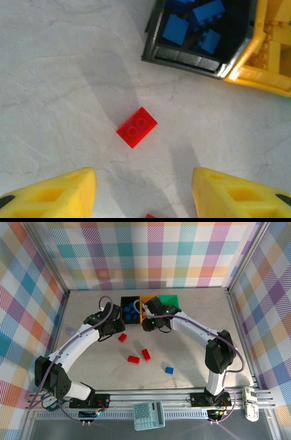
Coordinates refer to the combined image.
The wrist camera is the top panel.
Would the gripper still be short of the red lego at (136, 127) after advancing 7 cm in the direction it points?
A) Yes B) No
A
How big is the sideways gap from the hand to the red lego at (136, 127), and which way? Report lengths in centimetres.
0.9 cm to the left
